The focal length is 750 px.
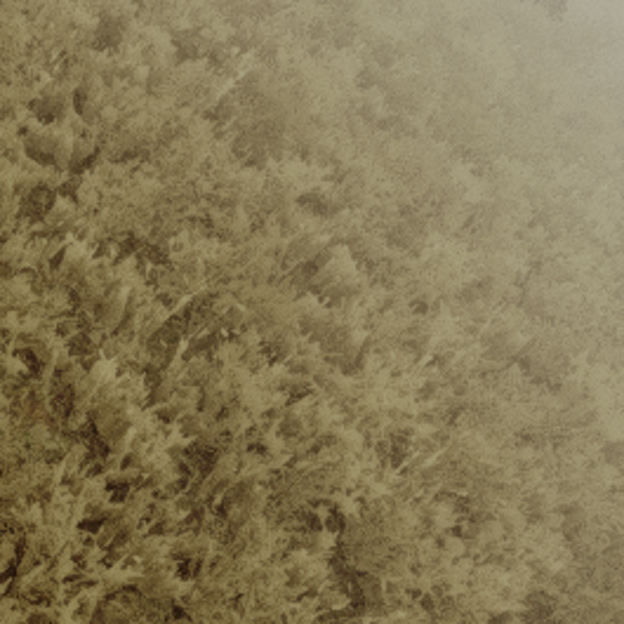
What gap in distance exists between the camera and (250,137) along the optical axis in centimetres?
561

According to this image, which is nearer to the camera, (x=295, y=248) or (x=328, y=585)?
(x=328, y=585)

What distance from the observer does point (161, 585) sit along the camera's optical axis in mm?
3442

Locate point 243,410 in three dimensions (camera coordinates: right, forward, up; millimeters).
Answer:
(-380, 4081, -485)

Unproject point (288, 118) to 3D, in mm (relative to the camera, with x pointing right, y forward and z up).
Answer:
(-174, 5452, 1421)

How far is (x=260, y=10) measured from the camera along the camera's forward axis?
6.44 m

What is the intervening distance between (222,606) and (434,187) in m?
4.12

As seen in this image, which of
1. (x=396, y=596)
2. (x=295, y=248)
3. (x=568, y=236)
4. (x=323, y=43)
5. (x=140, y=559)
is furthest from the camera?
(x=568, y=236)

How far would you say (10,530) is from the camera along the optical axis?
3275 mm

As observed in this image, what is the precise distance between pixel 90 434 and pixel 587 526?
3361mm

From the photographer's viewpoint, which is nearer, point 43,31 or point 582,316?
point 43,31

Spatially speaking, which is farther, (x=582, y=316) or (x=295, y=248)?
(x=582, y=316)

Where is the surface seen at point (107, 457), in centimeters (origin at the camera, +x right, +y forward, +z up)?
(-96, 356, -66)

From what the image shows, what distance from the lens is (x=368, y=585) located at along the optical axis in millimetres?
4402

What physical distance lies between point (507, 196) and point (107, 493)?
5206 mm

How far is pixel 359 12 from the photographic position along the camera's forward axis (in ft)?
25.0

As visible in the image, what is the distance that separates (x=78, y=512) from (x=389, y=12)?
7.14 m

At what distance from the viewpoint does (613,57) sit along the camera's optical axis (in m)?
13.4

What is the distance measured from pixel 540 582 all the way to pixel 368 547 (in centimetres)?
138

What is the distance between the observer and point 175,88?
5.22 meters

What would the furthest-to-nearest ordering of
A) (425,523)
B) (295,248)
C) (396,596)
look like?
(295,248), (425,523), (396,596)

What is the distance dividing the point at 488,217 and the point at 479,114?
1.18 m

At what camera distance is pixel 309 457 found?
14.0 ft
